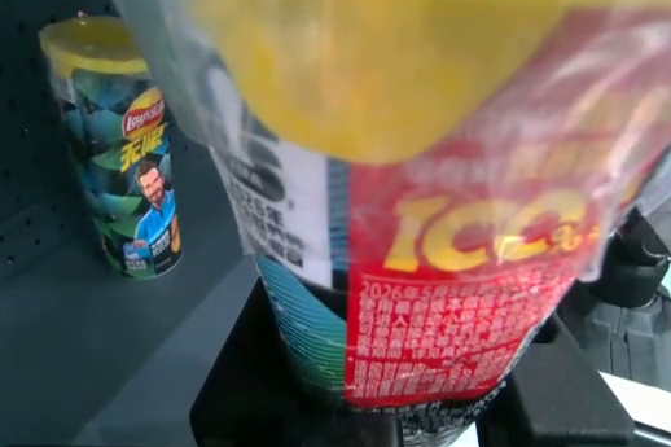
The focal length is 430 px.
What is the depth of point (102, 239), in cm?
34.9
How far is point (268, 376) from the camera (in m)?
0.073
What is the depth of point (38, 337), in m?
0.317
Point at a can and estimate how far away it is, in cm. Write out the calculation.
Pixel: (110, 100)
Endpoints: (73, 158), (168, 131)
Apparent size = √((168 - 73)² + (158 - 131)²) = 99 px
Physical size ≈ 6.9 cm
Distance from the camera = focal length × physical size / apparent size = 430 × 6.9 / 99 = 30.0 cm
